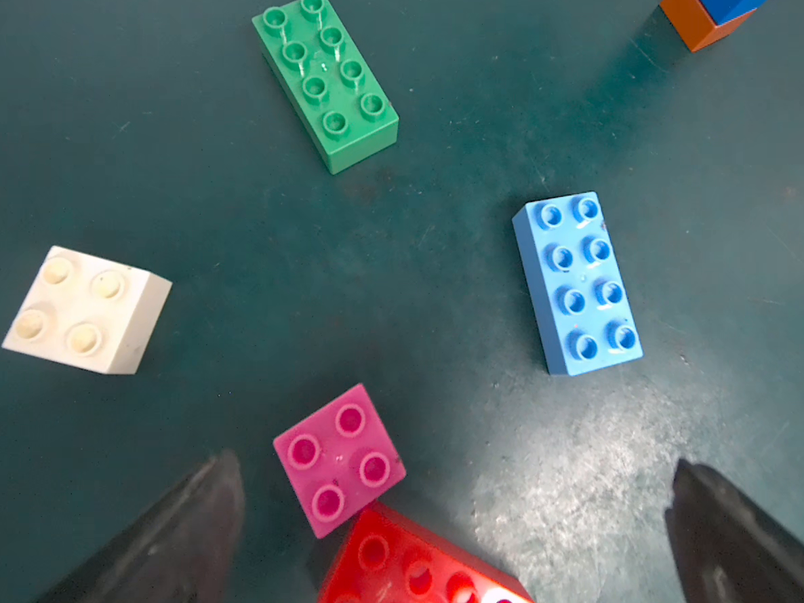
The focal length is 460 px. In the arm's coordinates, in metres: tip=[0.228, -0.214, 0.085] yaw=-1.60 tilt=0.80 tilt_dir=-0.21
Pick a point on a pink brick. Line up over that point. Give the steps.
Pink brick: at (338, 456)
Where the gripper would land: (422, 451)
Error right in the image ≈ -0.028 m
Error up in the image ≈ 0.001 m
Image right, in the arm's axes = (cos(yaw), sin(yaw)) = (cos(-1.60), sin(-1.60)) = (-0.029, -1.000)
Image up, in the arm's axes = (-sin(yaw), cos(yaw)) = (1.000, -0.029)
Move = error right × image right + error up × image up = -0.028 × (-0.029, -1.000) + 0.001 × (1.000, -0.029) = (0.002, 0.028) m
Target = tip + move = (0.228, -0.214) + (0.002, 0.028) = (0.230, -0.186) m
Length of the move = √(0.002² + 0.028²) = 0.028 m
Already lined up (within 0.02 m)? 0.028 ≥ 0.02, so no
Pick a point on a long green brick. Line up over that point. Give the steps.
Long green brick: at (348, 114)
Where the gripper would land: (422, 451)
Error right in the image ≈ -0.032 m
Error up in the image ≈ 0.114 m
Image right, in the arm's axes = (cos(yaw), sin(yaw)) = (cos(-1.60), sin(-1.60)) = (-0.029, -1.000)
Image up, in the arm's axes = (-sin(yaw), cos(yaw)) = (1.000, -0.029)
Move = error right × image right + error up × image up = -0.032 × (-0.029, -1.000) + 0.114 × (1.000, -0.029) = (0.115, 0.029) m
Target = tip + move = (0.228, -0.214) + (0.115, 0.029) = (0.343, -0.185) m
Length of the move = √(0.115² + 0.029²) = 0.119 m
Already lined up (within 0.02 m)? 0.119 ≥ 0.02, so no
